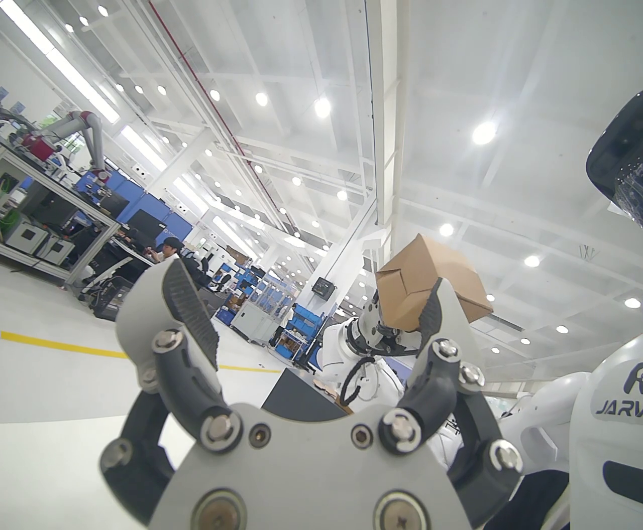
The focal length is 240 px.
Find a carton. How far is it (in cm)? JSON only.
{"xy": [407, 280], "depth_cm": 25.6}
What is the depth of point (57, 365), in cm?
144.3
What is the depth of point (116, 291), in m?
2.531
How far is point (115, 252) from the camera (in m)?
2.758
